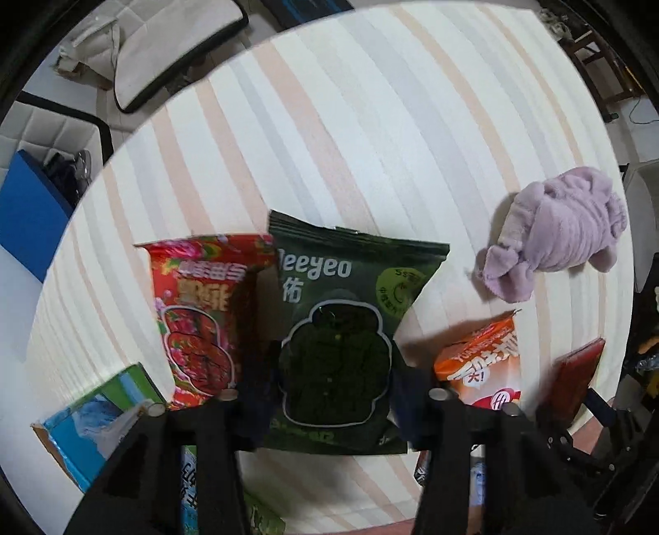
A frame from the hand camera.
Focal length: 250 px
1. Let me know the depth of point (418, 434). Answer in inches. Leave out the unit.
2.4
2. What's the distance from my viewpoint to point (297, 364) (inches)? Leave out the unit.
3.5
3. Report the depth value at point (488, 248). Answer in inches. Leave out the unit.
4.5
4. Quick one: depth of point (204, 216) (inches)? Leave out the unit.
4.8
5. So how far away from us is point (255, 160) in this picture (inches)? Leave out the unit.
4.5
